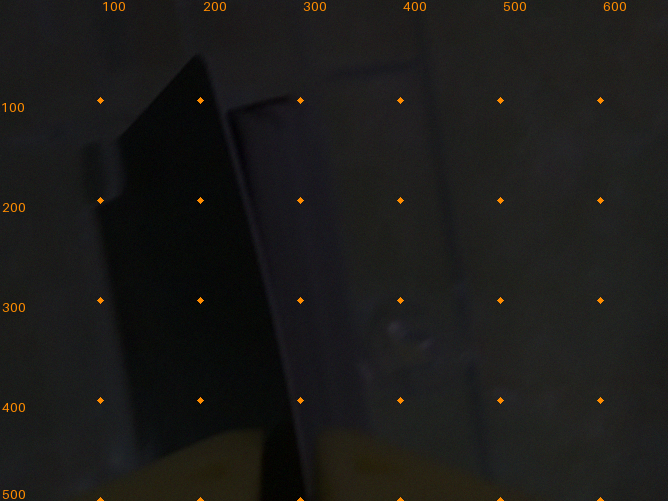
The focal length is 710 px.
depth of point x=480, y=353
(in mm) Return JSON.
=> {"answer_mm": 255}
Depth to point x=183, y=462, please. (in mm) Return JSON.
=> {"answer_mm": 82}
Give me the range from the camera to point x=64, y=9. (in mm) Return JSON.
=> {"answer_mm": 172}
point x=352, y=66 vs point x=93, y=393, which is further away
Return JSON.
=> {"answer": "point x=352, y=66"}
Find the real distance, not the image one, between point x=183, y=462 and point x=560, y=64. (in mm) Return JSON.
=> {"answer_mm": 235}
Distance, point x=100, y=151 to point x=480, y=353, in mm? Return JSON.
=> {"answer_mm": 149}
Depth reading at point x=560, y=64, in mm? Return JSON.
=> {"answer_mm": 270}
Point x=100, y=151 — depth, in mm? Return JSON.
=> {"answer_mm": 180}
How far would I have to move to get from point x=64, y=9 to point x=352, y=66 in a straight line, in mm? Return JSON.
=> {"answer_mm": 89}
